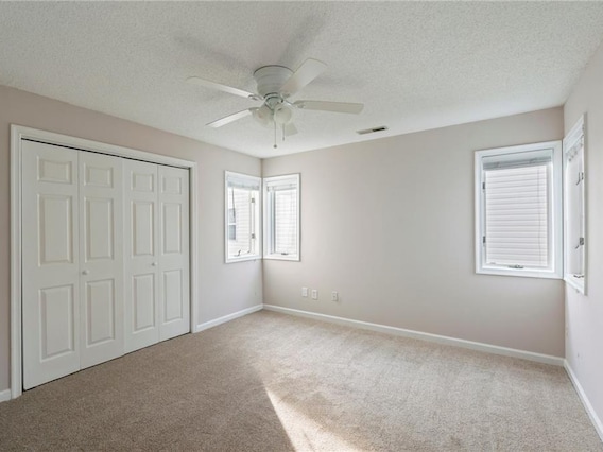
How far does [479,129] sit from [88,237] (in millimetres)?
4156

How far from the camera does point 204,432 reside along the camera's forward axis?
214 centimetres

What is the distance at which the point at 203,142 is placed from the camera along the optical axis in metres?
4.24

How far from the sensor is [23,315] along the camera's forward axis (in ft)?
8.54

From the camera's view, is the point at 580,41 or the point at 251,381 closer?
the point at 580,41

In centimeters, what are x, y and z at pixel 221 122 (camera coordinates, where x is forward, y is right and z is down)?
(273, -68, -87)

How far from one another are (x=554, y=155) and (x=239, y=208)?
3.81m

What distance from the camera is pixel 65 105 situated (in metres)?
2.87

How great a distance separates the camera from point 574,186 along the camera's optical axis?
2.91 metres

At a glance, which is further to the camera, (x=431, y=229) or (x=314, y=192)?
(x=314, y=192)

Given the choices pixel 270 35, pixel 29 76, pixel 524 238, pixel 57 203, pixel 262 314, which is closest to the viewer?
pixel 270 35

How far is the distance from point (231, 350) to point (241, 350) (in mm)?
103

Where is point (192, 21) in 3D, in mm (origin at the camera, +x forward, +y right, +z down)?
(1775, -599, -1122)

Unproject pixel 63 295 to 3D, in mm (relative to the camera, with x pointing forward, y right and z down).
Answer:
(2867, -2151, 627)

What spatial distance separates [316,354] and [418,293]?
4.74 feet

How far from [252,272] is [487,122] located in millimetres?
3629

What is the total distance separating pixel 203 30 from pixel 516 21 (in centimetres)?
176

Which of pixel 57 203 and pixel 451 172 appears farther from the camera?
pixel 451 172

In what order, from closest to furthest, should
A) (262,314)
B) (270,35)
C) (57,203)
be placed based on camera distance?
(270,35)
(57,203)
(262,314)

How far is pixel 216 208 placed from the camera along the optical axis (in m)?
4.45

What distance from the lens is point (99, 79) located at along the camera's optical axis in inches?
95.7

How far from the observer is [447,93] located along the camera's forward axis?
9.39ft

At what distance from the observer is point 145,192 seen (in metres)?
3.57
